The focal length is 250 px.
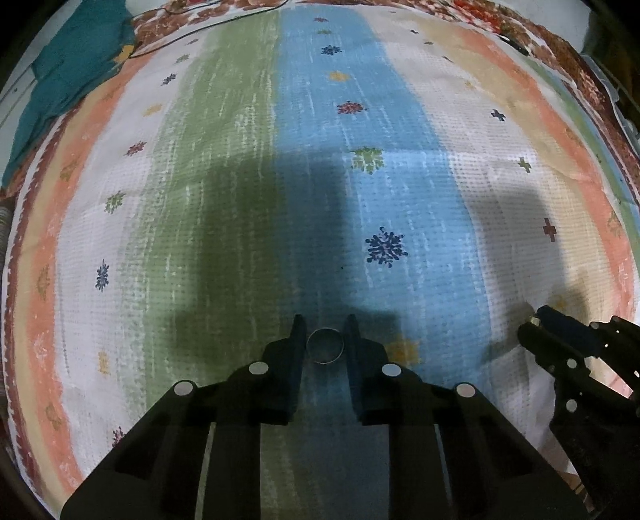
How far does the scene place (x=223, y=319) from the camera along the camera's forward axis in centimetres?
11.8

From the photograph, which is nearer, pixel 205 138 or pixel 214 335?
pixel 214 335

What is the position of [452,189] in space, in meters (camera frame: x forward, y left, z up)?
(0.140, -0.084, 0.048)

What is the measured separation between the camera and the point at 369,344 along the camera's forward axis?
3.75 inches

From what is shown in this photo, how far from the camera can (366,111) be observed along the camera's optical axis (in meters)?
0.160

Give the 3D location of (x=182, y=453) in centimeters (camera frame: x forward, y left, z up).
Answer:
(4.2, 3.8, -5.0)

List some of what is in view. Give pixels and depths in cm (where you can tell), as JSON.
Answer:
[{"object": "plain metal band", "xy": [324, 346]}, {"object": "teal cloth", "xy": [68, 80]}, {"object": "striped bedspread", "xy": [240, 159], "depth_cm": 14.8}]

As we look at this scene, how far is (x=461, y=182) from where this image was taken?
0.142 m

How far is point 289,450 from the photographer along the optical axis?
9.8 centimetres

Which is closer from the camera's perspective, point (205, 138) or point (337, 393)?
point (337, 393)

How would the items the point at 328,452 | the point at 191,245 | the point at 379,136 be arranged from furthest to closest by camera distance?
the point at 379,136 > the point at 191,245 > the point at 328,452

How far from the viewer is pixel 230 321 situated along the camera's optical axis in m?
0.118

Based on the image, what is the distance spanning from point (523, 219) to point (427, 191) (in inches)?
3.23

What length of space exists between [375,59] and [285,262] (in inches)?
9.16

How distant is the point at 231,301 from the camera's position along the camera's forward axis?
0.399 ft

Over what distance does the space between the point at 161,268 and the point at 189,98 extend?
0.172 m

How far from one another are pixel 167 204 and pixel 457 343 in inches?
7.81

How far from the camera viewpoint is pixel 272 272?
0.418ft
